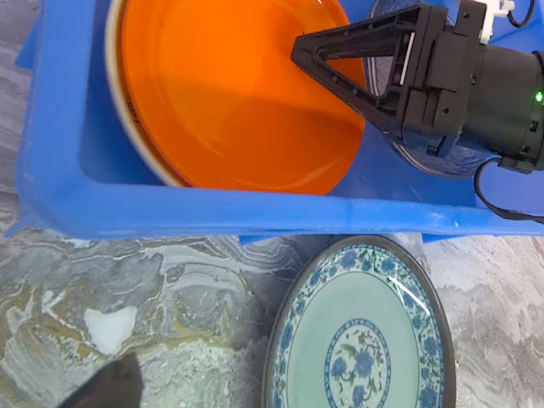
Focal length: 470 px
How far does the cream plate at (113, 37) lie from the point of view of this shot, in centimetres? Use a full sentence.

The distance between the lens and the cream plate at (113, 37) is 22.3 centimetres.

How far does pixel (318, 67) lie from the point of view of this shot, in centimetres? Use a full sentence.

The distance between the lens and pixel (318, 67) is 26.5 centimetres.

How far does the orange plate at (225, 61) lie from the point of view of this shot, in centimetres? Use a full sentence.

The distance between the lens and the orange plate at (225, 61) is 26.3 centimetres.

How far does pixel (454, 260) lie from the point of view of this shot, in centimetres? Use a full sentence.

The distance between the lens and pixel (454, 260) is 37.9 centimetres.

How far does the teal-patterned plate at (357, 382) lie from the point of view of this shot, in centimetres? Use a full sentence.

The distance between the lens and the teal-patterned plate at (357, 382) is 30.2 centimetres.

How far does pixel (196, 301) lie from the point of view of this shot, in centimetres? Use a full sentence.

The distance between the lens and pixel (196, 301) is 25.8 centimetres.

